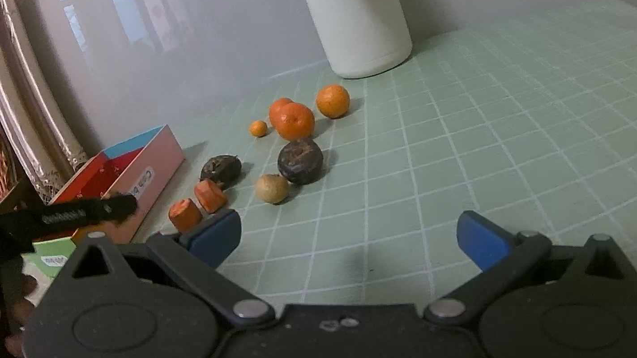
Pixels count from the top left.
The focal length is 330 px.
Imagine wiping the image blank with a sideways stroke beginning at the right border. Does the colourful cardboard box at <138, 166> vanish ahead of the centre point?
no

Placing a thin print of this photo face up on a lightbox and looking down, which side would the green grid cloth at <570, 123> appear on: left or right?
right

